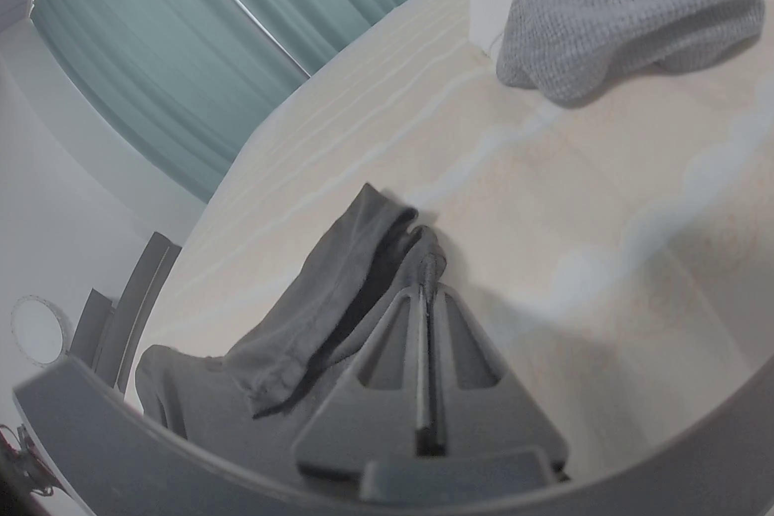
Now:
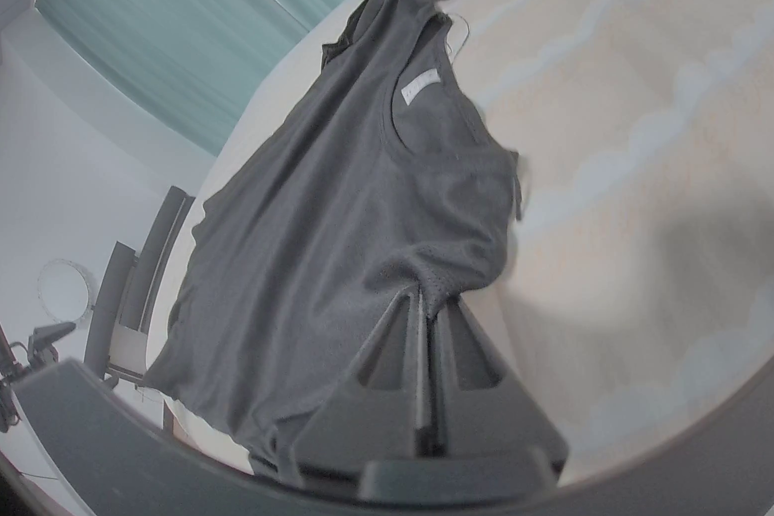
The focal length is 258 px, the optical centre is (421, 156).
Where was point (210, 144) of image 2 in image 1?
[200, 189]
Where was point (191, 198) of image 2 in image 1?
[176, 247]
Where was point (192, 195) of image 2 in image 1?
[177, 244]
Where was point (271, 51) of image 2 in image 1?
[269, 95]
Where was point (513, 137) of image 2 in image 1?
out of view
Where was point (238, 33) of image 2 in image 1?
[232, 72]
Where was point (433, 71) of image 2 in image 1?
out of view
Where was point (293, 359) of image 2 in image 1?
out of view
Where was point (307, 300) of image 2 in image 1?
out of view
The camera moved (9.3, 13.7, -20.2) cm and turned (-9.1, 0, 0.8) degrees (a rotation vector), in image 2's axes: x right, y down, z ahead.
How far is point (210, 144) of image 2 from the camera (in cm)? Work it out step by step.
Match in image 1: (200, 189)
Lens distortion: too large to triangulate
Depth ≈ 198.8 cm
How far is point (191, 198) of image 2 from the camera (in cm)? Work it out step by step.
Match in image 1: (176, 247)
Lens distortion: too large to triangulate
Depth ≈ 177.7 cm
